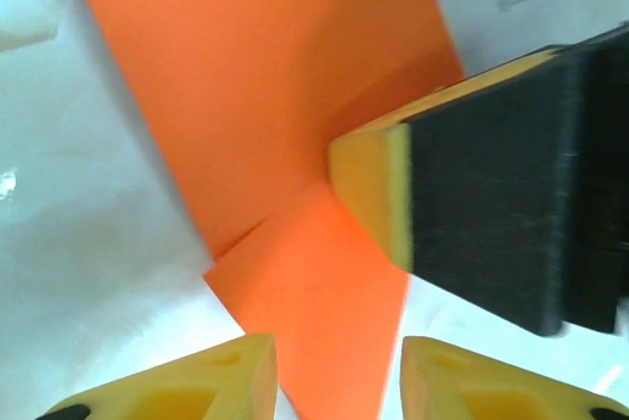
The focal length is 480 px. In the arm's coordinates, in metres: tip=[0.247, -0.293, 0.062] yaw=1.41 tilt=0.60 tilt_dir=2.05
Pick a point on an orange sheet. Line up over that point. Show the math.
Orange sheet: pixel (269, 20)
Going straight down, the gripper lands at: (260, 289)
Offset right in the picture ≈ 0.002 m
Offset up in the picture ≈ 0.073 m
Picture right, in the arm's axes = (cos(yaw), sin(yaw)) = (cos(1.41), sin(1.41)) = (0.160, 0.987)
Picture up, in the arm's axes = (-sin(yaw), cos(yaw)) = (-0.987, 0.160)
Move = offset right × picture right + offset up × picture up = 0.002 × (0.160, 0.987) + 0.073 × (-0.987, 0.160) = (-0.072, 0.014) m
Target = tip + move = (0.247, -0.293) + (-0.072, 0.014) = (0.175, -0.279) m
Length of the move = √((-0.072)² + 0.014²) = 0.073 m
Lined up before the move (within 0.02 m)? 0.073 ≥ 0.02, so no
